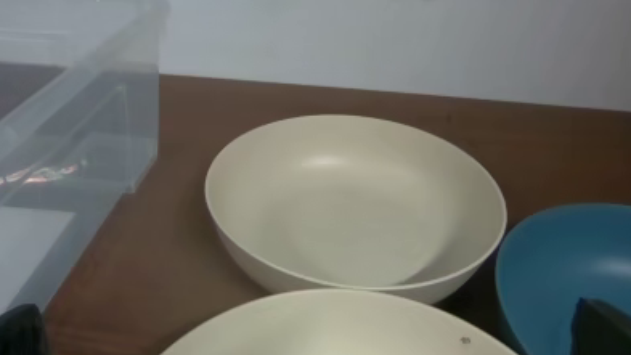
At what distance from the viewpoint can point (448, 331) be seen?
26.5cm

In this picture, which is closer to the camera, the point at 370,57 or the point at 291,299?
the point at 291,299

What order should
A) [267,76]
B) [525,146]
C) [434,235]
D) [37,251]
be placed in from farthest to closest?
[267,76] > [525,146] > [434,235] > [37,251]

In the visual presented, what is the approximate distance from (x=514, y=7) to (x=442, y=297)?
1.238ft

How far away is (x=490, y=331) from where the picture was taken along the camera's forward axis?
32.2 centimetres

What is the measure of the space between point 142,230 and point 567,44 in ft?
1.60

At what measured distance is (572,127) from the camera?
56.5 centimetres

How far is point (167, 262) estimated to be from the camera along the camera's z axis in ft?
1.15

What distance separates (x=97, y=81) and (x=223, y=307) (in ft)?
0.53

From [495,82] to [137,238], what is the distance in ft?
1.43

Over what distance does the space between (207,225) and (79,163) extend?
10.5cm

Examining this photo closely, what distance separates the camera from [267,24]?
0.59 m

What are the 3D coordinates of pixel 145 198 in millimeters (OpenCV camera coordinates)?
(-136, 16, 412)

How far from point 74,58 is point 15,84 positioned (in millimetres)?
68

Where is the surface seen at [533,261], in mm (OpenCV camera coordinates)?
(137, 52, 335)

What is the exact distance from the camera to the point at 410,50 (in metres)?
0.59

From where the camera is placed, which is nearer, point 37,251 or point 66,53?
point 37,251

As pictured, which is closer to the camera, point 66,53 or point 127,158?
point 127,158

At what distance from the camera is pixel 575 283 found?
350 mm

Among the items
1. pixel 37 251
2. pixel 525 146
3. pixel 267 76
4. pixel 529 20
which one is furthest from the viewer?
pixel 267 76

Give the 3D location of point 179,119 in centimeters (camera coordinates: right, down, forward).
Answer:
(-14.0, -6.0, 52.7)

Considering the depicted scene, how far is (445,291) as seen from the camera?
30.9 centimetres

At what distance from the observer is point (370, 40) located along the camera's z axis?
58.8cm
